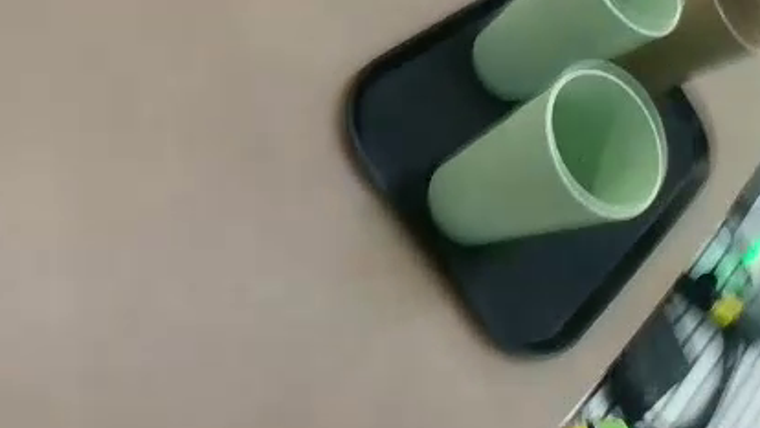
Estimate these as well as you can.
- Is the mint cup at 601,116 narrow enough for the fingers, given they open to 0.2 m? Reply YES or NO.
- YES
- Express, in the camera's frame, the shift needed to bring the black tray at 535,292 to the location of the mint cup at 601,116: left/right, up/down, forward/back.
- 0.026 m right / 0.122 m up / 0.097 m back
